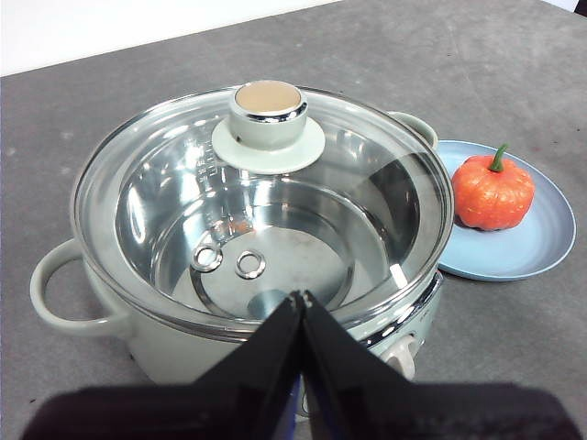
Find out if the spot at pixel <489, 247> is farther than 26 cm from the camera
Yes.
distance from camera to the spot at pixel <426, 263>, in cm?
22.6 cm.
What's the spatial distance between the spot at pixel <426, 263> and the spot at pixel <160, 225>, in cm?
19.0 cm.
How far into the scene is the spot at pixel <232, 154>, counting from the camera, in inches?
9.7 in.
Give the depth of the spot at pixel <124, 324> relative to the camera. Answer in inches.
9.3 in.
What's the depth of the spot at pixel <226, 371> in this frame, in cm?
8.3 cm.
